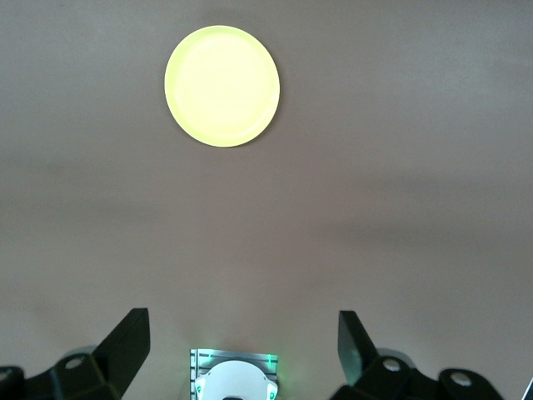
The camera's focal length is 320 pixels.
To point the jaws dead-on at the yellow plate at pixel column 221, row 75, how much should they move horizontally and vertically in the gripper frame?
6.2 cm to the left, 22.0 cm up
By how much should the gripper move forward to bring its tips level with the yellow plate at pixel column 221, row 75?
38.5 cm
